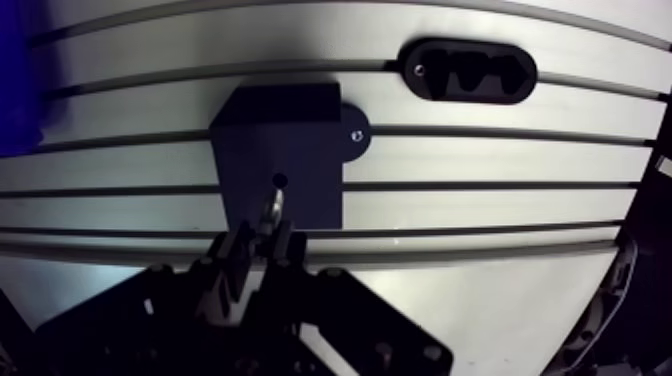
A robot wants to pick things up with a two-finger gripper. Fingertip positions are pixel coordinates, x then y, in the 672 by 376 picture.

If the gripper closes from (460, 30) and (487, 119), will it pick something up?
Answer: Yes

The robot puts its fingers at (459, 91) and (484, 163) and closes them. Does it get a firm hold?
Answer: No

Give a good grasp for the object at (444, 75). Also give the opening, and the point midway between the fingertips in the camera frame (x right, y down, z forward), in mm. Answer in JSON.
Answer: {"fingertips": [[468, 113], [475, 35]], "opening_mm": 59, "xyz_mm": [99, -87, 247]}

